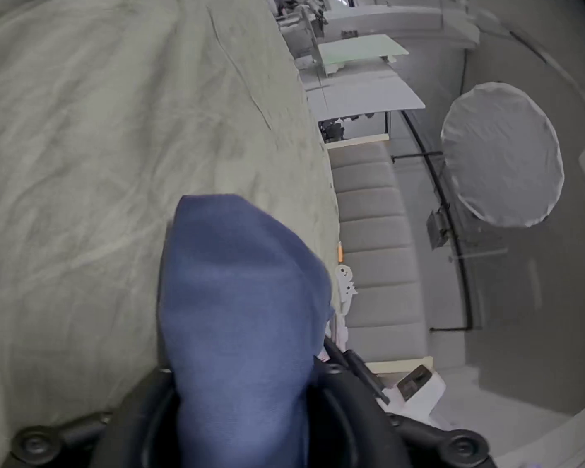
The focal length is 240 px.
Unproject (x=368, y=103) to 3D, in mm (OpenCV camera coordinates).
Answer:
(1008, -1648, 2655)

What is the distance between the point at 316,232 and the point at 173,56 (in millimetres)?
426

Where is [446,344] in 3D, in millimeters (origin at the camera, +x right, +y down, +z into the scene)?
(4429, 2871, 5256)

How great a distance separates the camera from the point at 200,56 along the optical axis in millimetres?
124

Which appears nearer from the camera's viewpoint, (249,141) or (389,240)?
(249,141)

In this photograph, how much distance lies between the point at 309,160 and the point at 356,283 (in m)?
0.610

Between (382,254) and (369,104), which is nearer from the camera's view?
(382,254)

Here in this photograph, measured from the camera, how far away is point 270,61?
0.349 metres

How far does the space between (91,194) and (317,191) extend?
579mm

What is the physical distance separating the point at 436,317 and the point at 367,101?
18.377ft

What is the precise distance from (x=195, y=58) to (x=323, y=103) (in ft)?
10.785

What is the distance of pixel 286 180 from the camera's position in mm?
310

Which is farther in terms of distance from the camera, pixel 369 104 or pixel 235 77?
pixel 369 104

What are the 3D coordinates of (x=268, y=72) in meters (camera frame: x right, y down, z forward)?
(-0.026, -0.254, 0.315)

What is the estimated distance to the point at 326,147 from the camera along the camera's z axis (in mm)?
1301

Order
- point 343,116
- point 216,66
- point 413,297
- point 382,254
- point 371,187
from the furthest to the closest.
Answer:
point 343,116 → point 371,187 → point 382,254 → point 413,297 → point 216,66

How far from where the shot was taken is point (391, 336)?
0.855 meters

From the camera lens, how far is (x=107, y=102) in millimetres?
59

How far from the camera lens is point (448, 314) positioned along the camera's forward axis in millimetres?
5414

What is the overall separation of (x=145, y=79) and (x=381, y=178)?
3.912 feet

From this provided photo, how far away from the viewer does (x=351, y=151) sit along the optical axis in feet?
4.089

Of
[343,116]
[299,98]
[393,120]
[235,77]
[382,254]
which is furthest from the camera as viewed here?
[393,120]

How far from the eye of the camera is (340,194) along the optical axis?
1157 millimetres
